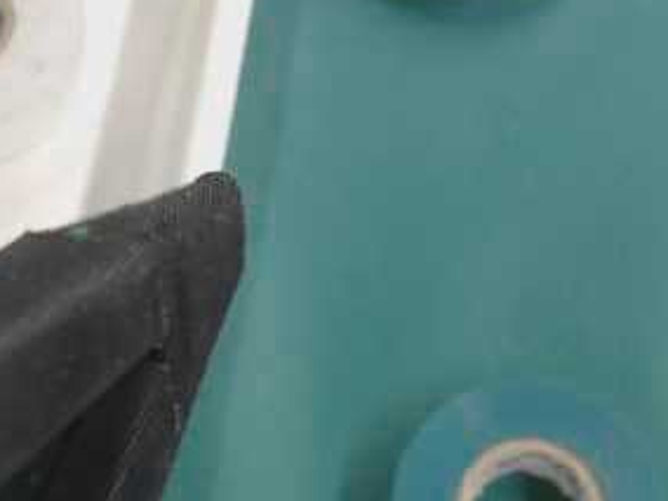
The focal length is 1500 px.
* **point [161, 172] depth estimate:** 44 centimetres
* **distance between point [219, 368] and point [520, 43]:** 14 centimetres
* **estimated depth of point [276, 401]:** 42 centimetres
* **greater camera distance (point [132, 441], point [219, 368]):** point [219, 368]
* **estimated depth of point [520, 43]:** 47 centimetres
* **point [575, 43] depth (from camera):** 47 centimetres
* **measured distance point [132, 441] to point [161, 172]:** 30 centimetres
